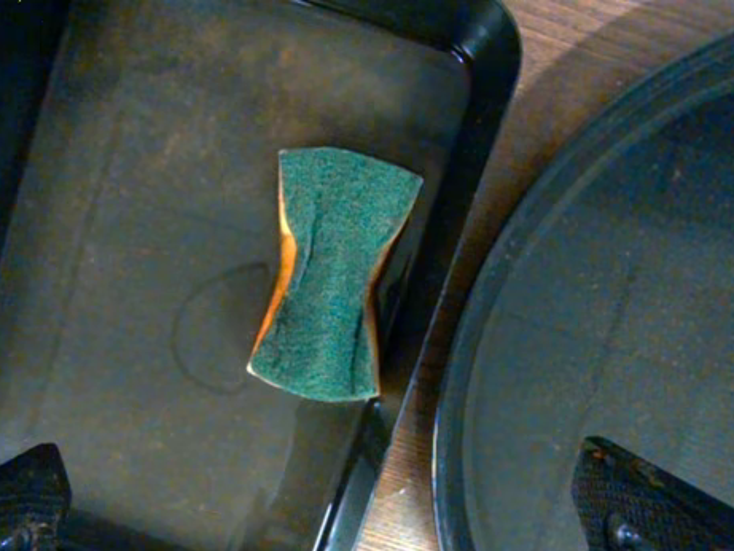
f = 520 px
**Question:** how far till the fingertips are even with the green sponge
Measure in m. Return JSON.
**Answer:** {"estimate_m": 0.107}

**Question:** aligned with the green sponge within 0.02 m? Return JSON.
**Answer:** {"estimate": true}

